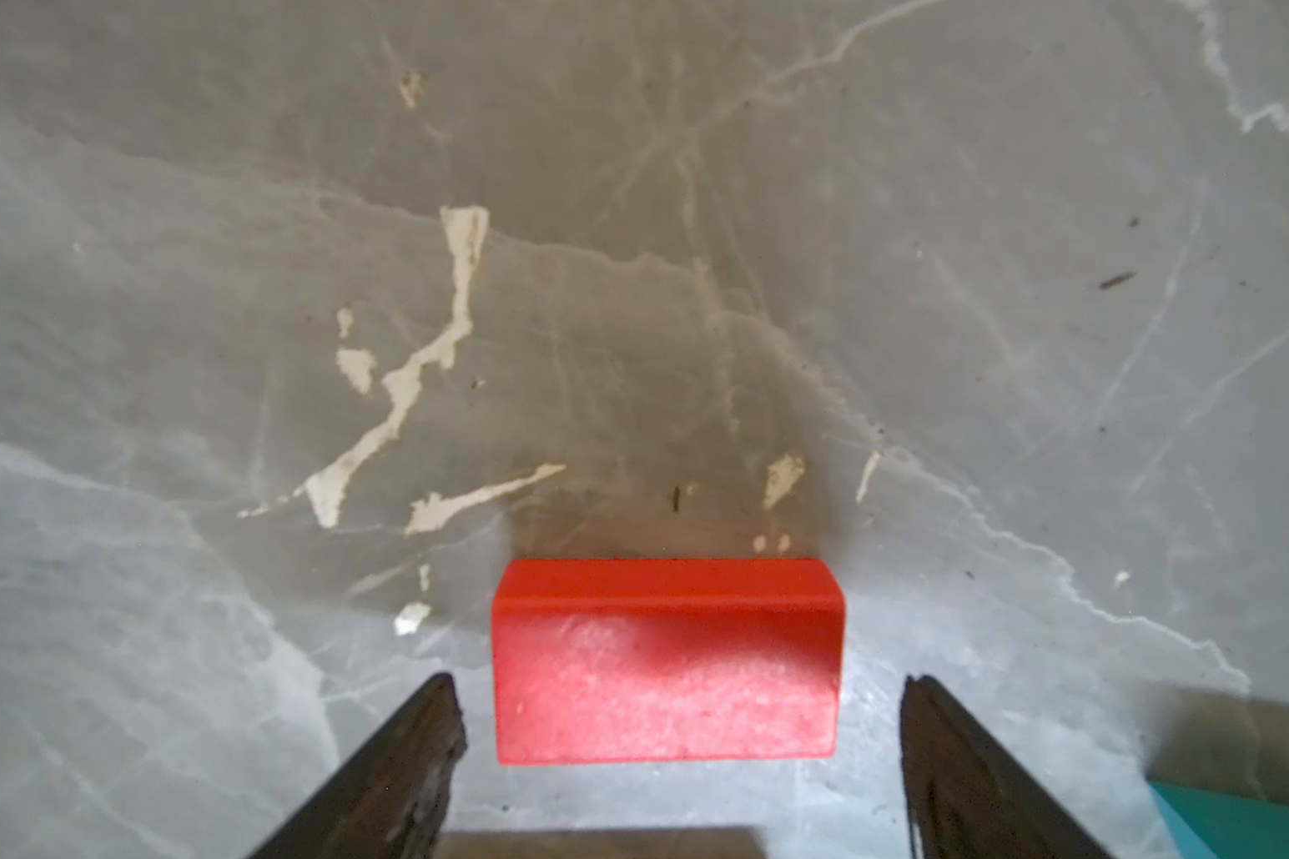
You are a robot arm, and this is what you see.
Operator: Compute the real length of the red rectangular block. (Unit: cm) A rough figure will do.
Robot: 6 cm.
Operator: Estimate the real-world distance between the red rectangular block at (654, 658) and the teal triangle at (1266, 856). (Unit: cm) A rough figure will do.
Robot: 13 cm.
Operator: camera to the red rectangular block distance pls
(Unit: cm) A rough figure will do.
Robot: 10 cm.
